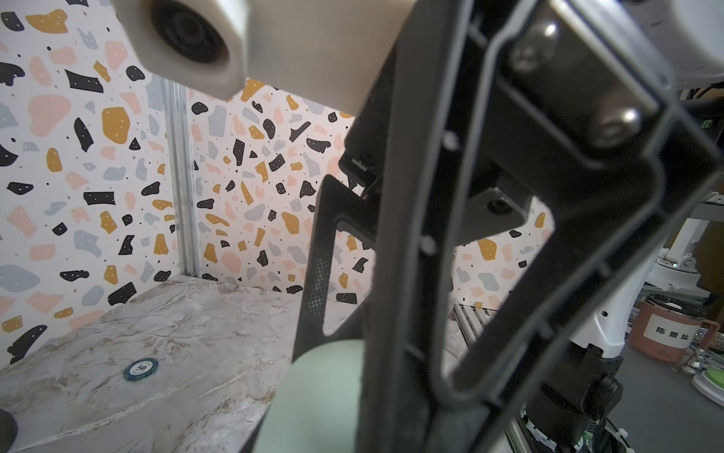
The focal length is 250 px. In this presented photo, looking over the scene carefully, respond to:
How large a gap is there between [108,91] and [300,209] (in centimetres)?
40.7

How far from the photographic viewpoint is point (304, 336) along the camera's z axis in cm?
9.8

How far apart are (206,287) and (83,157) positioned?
1.045 ft

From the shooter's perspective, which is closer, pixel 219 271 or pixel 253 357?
pixel 253 357

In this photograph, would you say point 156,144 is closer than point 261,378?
No

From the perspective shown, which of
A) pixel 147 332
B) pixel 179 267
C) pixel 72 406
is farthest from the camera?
pixel 179 267

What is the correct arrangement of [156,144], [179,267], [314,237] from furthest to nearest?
[179,267]
[156,144]
[314,237]

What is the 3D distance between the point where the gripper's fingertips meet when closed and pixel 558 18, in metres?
0.106

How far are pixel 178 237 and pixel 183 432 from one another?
0.499 m

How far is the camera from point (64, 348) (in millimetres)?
400

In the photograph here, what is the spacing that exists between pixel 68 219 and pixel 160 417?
1.190 ft

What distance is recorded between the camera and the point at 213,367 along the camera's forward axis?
1.308ft

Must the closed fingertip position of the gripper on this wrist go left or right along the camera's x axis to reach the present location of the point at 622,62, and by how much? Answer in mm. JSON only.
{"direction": "right", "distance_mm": 47}

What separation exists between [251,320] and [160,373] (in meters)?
0.164

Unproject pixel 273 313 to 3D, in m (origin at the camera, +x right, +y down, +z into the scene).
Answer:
(-0.180, 0.151, 0.548)

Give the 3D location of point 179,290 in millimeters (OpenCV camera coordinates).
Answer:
(-414, 112, 590)

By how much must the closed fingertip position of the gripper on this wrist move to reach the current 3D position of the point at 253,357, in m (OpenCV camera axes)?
(-0.175, 0.136, 0.333)

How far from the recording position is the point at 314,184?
2.085 feet

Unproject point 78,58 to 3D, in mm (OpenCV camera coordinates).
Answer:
(-458, -278, 417)

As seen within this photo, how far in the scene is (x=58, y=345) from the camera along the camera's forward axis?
0.405m

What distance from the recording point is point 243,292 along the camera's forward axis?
0.611 meters

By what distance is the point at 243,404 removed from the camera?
1.138ft

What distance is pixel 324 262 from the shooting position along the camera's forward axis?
0.108m

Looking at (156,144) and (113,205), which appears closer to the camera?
(113,205)

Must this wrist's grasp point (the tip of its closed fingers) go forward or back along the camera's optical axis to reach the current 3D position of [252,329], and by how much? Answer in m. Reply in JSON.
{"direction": "forward", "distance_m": 0.398}

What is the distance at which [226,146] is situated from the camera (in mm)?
629

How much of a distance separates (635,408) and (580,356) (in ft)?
0.878
